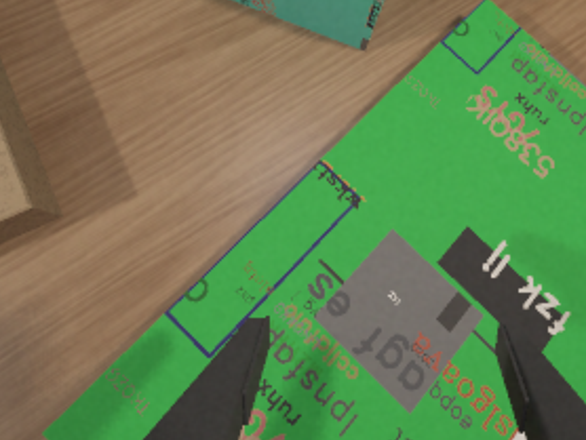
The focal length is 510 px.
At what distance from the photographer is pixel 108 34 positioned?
9.23 inches

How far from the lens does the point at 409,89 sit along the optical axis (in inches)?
8.25

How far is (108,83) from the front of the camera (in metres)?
0.232

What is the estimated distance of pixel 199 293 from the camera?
0.658 ft

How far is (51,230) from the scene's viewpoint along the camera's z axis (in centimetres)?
22.5

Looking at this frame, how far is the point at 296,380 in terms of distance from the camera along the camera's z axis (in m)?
0.197

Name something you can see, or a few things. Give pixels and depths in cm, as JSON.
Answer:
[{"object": "book", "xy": [401, 344], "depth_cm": 19.9}]

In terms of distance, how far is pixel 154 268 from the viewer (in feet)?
0.733
